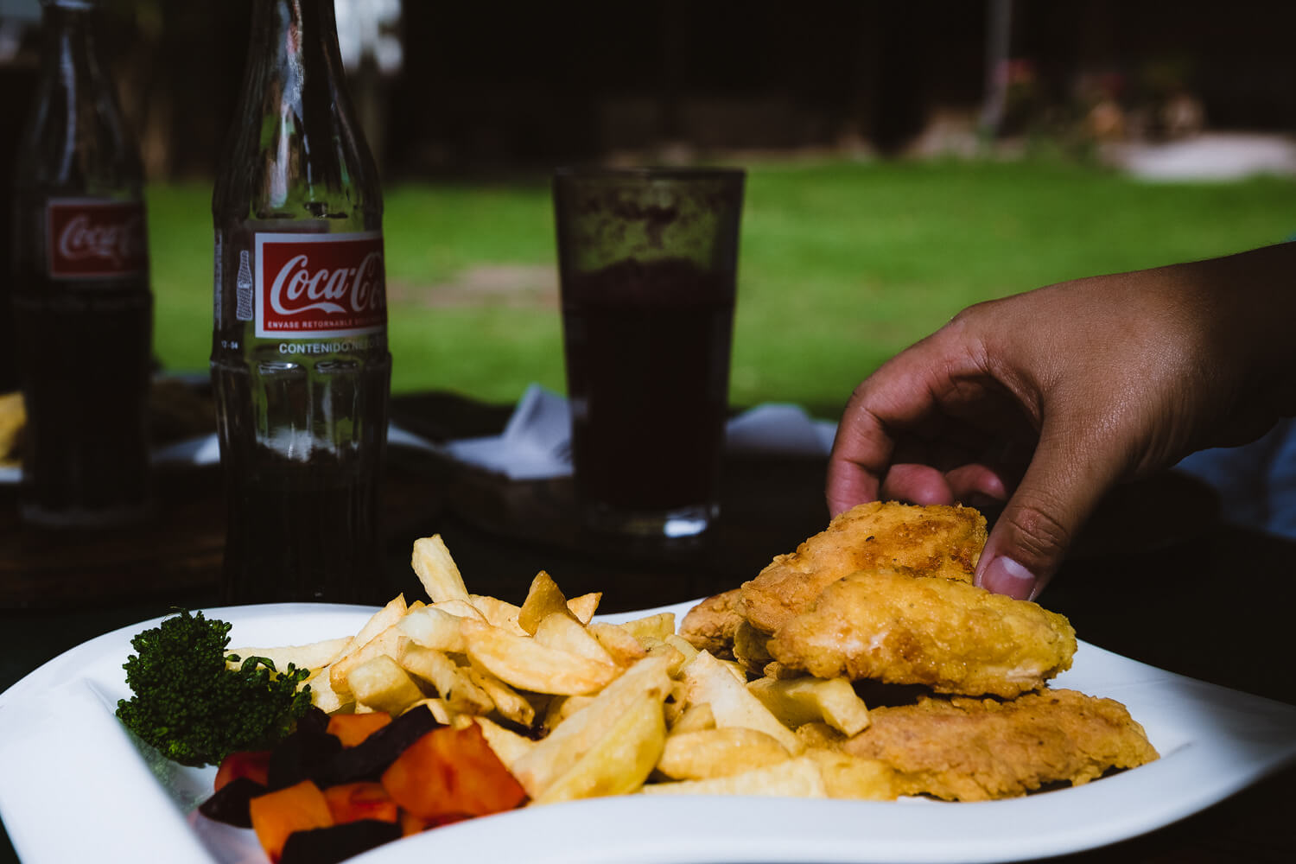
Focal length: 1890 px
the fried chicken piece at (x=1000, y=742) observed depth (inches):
19.5
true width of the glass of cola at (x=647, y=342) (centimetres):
6.5
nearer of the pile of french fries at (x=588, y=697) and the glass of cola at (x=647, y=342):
pile of french fries
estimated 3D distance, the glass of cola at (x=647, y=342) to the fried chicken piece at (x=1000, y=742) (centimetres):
28.7
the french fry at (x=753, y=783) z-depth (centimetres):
46.7
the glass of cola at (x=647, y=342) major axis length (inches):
5.7
